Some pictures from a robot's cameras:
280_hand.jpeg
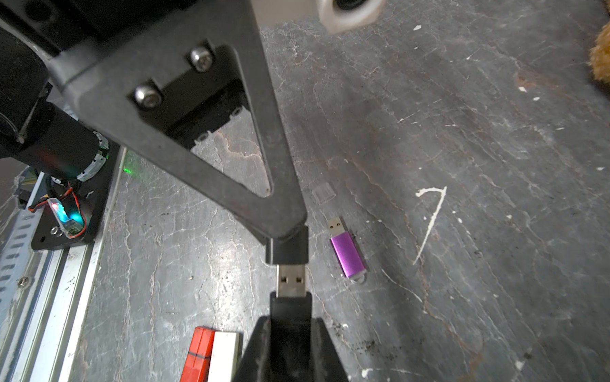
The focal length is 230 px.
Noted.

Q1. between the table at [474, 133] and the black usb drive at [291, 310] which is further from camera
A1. table

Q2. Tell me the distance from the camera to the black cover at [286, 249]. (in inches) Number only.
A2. 3.4

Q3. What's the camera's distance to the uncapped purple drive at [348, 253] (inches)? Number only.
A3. 7.2

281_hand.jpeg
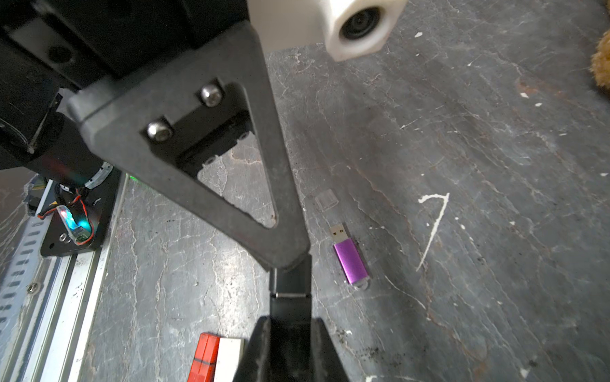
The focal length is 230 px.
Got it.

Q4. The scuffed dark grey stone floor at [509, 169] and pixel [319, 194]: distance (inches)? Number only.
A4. 6.4

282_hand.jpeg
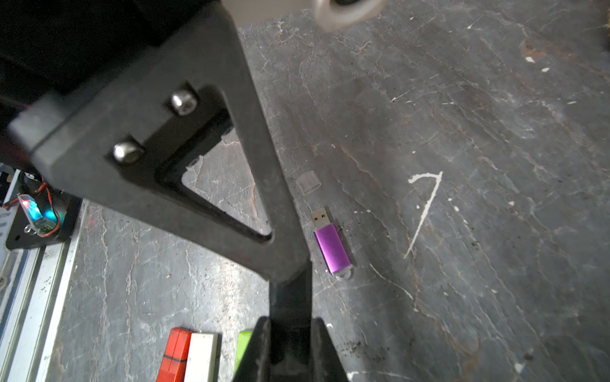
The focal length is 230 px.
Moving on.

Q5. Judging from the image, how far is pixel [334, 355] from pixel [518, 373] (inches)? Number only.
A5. 5.2

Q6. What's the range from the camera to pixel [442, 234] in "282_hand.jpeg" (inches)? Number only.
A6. 6.6

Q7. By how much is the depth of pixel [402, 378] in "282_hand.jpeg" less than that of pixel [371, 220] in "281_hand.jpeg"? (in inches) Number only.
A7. 2.6

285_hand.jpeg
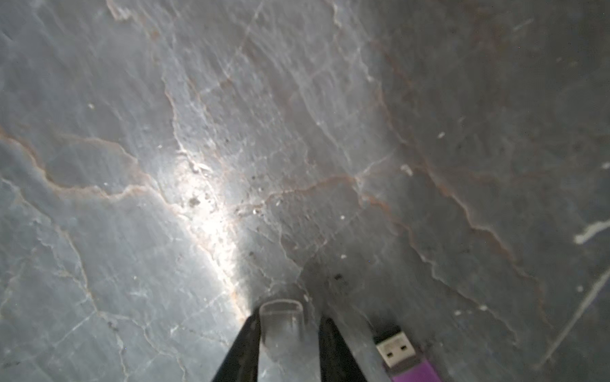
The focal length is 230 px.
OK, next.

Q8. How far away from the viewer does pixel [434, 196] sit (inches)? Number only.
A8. 3.3

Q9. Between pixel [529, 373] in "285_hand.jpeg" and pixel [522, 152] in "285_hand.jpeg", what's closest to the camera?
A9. pixel [522, 152] in "285_hand.jpeg"

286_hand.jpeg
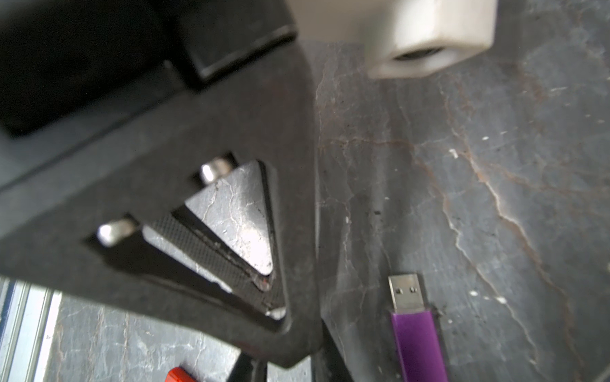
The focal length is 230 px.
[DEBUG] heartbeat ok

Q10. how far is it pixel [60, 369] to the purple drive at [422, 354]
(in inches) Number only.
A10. 9.3

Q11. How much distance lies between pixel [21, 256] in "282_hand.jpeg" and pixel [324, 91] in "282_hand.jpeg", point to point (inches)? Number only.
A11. 13.6

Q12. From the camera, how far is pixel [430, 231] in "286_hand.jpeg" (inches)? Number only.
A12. 4.4

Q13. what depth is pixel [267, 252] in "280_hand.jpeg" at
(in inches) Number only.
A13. 3.4

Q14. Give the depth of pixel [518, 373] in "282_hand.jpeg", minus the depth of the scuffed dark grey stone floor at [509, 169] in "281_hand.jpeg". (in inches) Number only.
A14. -2.9

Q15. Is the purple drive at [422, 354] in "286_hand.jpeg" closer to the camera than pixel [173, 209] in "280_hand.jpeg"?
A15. Yes

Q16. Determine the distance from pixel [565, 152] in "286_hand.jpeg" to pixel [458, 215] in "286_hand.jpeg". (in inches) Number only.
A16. 1.9

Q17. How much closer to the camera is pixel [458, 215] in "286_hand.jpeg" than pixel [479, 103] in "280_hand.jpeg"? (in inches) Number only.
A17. 4.9

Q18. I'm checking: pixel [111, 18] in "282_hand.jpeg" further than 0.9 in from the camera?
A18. Yes

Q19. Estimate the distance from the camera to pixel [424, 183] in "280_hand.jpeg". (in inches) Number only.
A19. 8.2

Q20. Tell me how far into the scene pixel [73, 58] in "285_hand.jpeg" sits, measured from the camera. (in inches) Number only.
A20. 2.7

